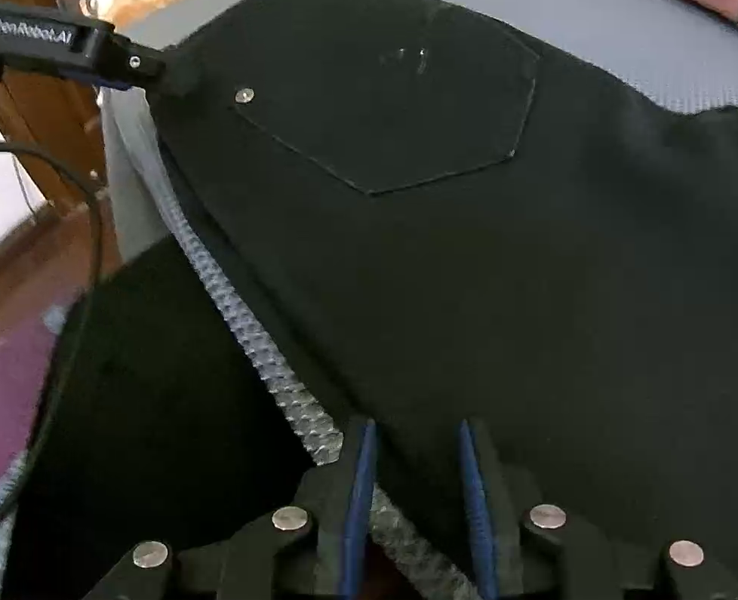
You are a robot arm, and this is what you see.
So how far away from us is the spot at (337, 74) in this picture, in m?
That's 0.209 metres.
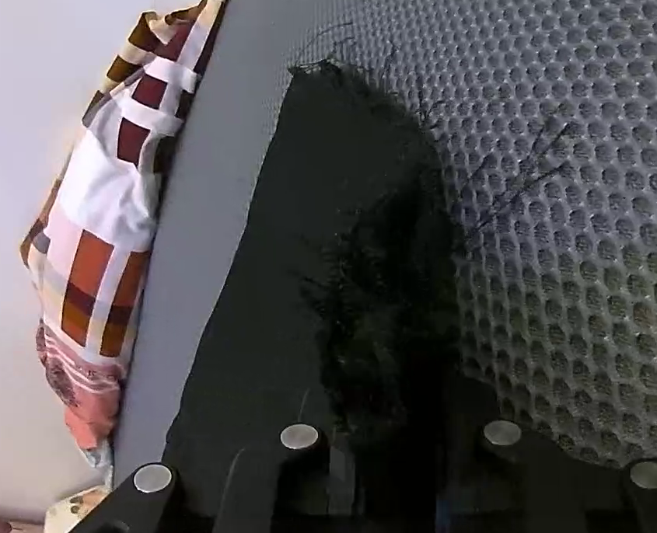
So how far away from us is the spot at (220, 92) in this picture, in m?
That's 0.400 metres.
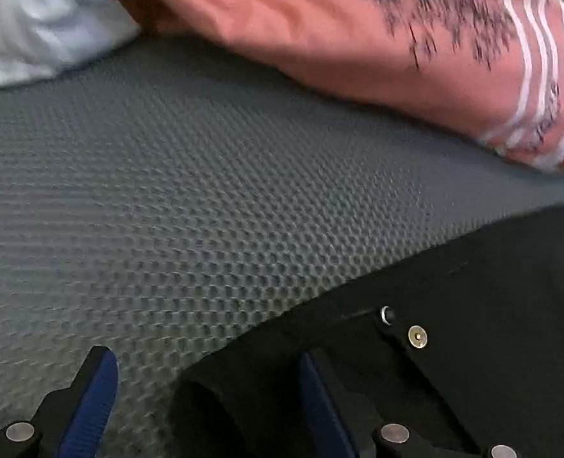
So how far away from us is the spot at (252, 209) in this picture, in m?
That's 0.188 metres.
